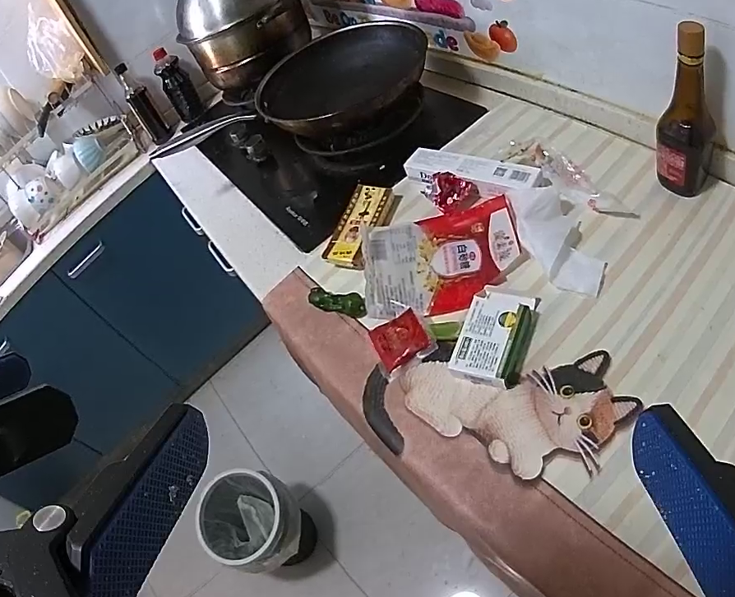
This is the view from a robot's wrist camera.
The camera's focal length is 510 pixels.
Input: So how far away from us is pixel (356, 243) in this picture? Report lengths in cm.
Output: 69.6 cm
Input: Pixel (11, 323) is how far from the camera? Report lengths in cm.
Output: 115.0 cm
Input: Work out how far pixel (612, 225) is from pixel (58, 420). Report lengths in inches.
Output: 24.5 in
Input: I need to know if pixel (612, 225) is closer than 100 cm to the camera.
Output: Yep
